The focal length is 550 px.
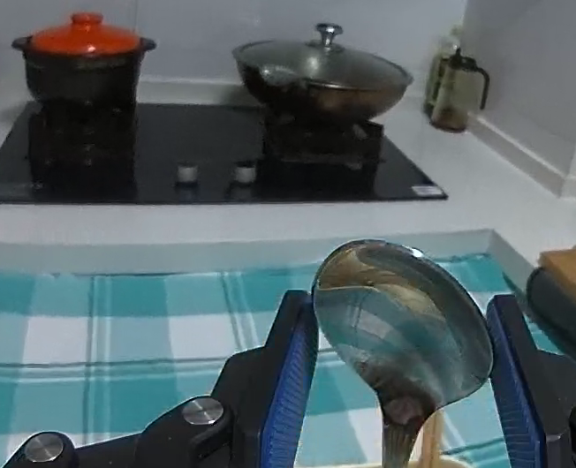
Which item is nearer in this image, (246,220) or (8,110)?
(246,220)

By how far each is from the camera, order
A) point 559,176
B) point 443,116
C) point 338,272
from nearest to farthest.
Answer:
point 338,272
point 559,176
point 443,116

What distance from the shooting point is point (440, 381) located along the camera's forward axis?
0.352ft

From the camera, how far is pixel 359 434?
50.9 centimetres

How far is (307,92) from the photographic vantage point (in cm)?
81.6

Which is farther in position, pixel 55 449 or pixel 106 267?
pixel 106 267

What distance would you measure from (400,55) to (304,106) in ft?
1.611

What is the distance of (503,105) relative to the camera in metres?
1.079

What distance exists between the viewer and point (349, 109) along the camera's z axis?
0.854m

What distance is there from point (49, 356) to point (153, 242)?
200mm

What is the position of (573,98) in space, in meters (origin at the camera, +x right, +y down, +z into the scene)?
(0.514, -0.242, 0.869)

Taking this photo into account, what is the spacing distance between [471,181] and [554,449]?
3.032 feet

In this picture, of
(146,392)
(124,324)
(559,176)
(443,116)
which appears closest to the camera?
(146,392)

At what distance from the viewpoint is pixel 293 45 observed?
3.056ft

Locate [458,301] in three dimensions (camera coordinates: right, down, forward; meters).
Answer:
(0.033, 0.014, 0.103)

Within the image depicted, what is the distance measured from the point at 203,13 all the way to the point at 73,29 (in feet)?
1.220

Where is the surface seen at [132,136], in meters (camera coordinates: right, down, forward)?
(-0.269, -0.158, 0.895)

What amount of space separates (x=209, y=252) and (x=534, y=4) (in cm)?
80.1

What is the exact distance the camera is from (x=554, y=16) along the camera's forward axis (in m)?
0.895

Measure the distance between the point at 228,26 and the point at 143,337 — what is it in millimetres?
752

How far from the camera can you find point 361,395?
0.555 metres

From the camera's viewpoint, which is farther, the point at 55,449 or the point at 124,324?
the point at 124,324

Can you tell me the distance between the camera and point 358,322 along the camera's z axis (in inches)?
4.44
